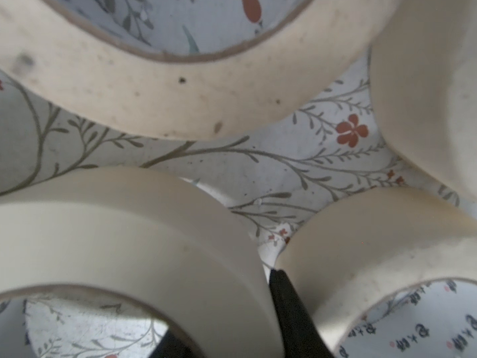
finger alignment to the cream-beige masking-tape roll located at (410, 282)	6 centimeters right / 1 centimeter up
